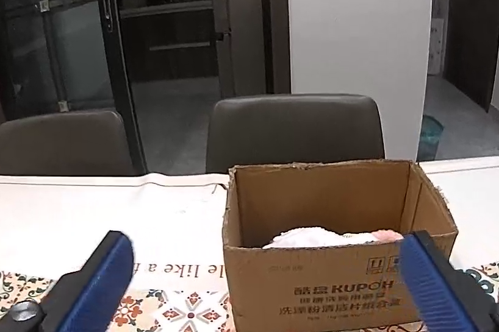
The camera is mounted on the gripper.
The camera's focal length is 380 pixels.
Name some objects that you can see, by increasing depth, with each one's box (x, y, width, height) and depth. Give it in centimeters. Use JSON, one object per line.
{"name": "white pink cloth", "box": [265, 227, 138, 22], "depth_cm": 42.7}
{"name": "dark gray chair", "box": [206, 94, 179, 78], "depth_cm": 78.9}
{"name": "teal trash bin", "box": [417, 115, 26, 46], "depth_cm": 188.4}

